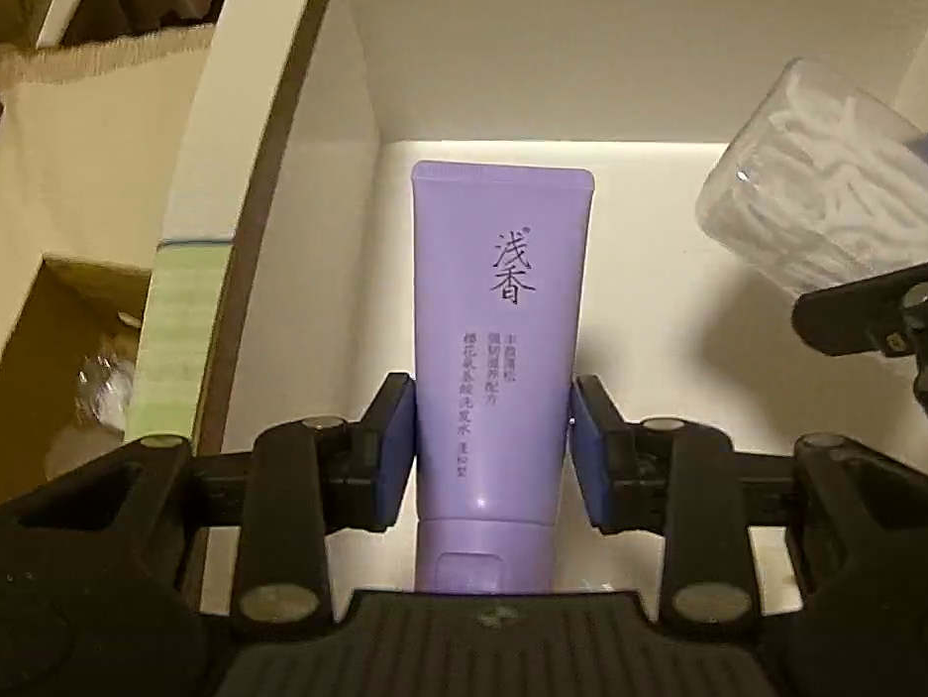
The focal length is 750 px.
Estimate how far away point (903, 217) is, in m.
0.15
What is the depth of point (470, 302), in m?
0.14
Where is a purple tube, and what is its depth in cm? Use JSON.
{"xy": [499, 235], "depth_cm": 13.9}
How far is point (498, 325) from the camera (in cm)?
13.7
